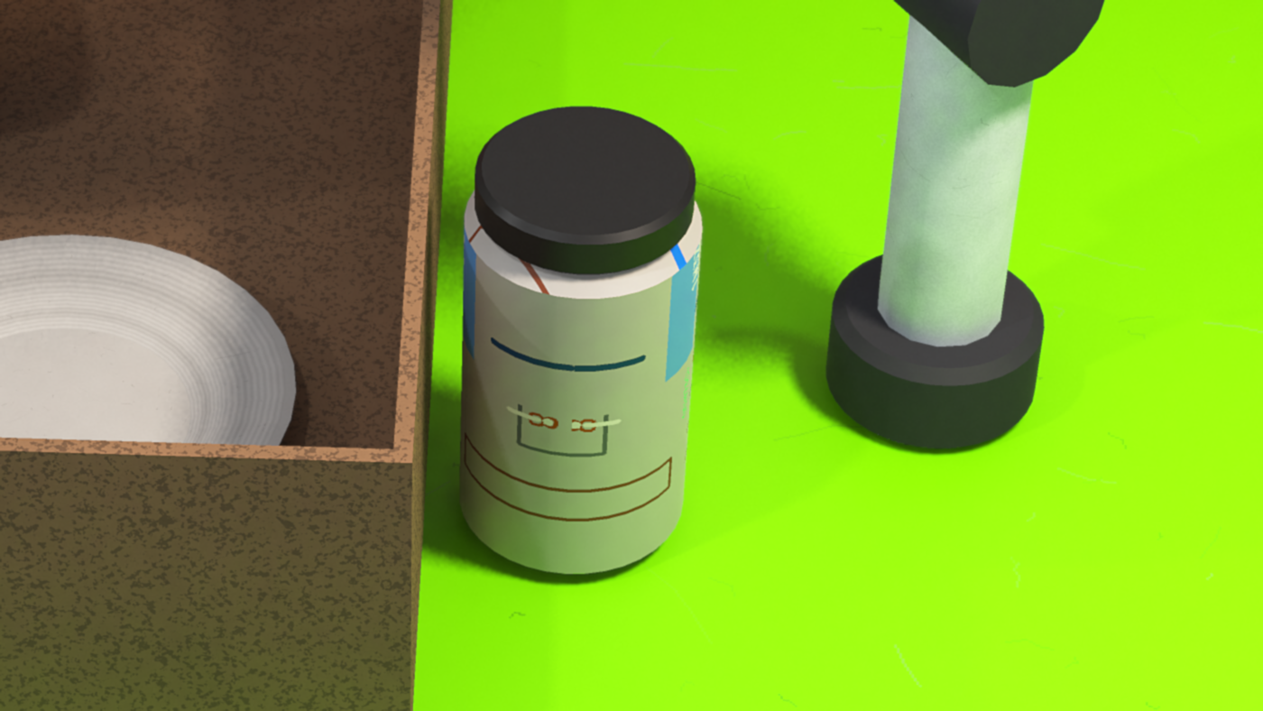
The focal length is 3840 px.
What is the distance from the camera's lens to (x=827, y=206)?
4.411ft

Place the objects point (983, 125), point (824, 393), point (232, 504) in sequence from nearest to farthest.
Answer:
point (232, 504), point (983, 125), point (824, 393)

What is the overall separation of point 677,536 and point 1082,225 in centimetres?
21.7

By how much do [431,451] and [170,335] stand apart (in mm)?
97

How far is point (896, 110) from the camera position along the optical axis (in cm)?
138.8

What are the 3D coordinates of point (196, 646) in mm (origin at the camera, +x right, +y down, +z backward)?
(-125, 84, -1106)

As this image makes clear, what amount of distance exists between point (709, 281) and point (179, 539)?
0.948ft

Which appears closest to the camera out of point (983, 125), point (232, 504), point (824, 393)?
point (232, 504)

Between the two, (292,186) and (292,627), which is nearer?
(292,627)

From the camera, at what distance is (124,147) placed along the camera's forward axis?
1.35 m

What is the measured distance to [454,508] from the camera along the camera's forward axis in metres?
1.22

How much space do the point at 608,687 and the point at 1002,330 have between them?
18.5cm

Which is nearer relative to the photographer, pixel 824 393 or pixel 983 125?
pixel 983 125

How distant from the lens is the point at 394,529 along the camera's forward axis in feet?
3.53

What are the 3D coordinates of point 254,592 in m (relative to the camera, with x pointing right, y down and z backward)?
(-0.107, 0.067, -1.092)

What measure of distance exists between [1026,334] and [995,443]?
3.9 centimetres

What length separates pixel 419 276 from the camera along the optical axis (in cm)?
112.0

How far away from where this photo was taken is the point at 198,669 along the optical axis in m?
1.11

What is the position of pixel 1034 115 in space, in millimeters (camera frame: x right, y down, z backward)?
(146, -87, -1389)

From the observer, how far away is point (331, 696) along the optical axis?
112.0 centimetres

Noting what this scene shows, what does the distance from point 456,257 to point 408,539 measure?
251 millimetres

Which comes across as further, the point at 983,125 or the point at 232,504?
the point at 983,125

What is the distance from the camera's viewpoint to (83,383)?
49.10 inches
